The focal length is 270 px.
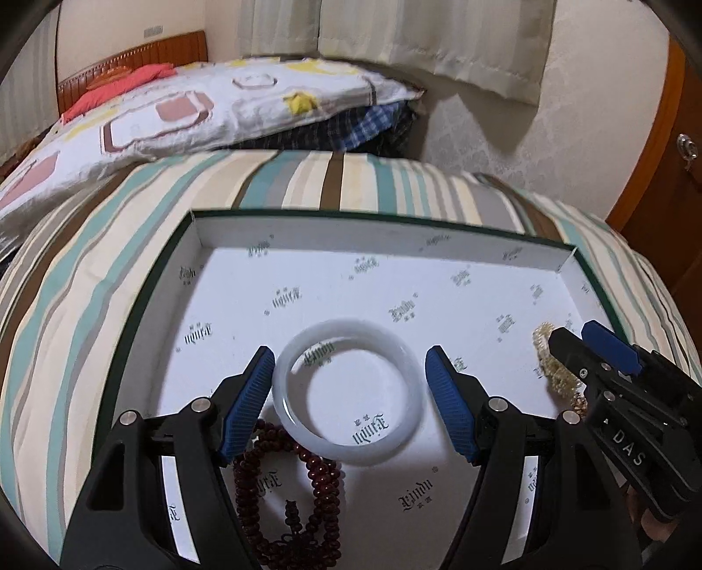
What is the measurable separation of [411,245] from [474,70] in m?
0.719

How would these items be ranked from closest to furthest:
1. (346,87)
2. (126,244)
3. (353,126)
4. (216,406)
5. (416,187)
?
(216,406) → (126,244) → (416,187) → (346,87) → (353,126)

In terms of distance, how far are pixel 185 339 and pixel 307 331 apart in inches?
2.91

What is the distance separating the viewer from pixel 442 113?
731 millimetres

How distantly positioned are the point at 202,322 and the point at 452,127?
2.967 feet

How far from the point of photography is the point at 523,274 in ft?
0.664

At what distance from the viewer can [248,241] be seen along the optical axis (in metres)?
0.180

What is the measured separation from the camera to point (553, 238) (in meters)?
0.243

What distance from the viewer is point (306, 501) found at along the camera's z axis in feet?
0.293

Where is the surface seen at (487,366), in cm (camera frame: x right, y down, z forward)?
(8.3, 5.1, 14.5)

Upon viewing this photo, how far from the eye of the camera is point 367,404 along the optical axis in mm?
126

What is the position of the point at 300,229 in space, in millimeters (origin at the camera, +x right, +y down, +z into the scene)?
(-34, -35, 176)

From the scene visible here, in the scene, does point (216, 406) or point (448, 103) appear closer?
point (216, 406)

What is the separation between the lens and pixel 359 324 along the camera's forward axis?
0.152m

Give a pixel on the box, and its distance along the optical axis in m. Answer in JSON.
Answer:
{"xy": [566, 263], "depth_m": 0.201}

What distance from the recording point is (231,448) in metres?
0.061

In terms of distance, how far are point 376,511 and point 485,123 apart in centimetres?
91.2

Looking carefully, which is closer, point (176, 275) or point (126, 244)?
point (176, 275)
